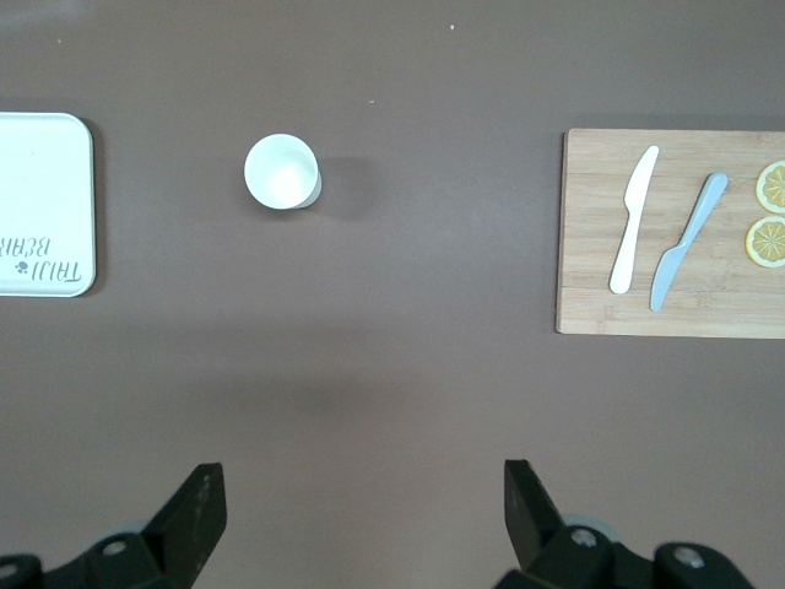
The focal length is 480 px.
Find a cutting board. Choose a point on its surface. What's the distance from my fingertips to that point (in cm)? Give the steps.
Where the fingertips would meet: at (364, 469), depth ≈ 16.4 cm
Cutting board: at (669, 233), depth ≈ 54.8 cm
Forward = object depth − fingertip depth = 54.8 − 16.4 = 38.4 cm
Right of the fingertips ≈ 32.9 cm
Down from the fingertips ≈ -13.3 cm
Total distance = √(forward² + right² + down²) = √(38.4² + 32.9² + (-13.3)²) = 52.3 cm
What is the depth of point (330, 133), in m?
0.56
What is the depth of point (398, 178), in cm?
56.4
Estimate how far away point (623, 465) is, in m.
0.58
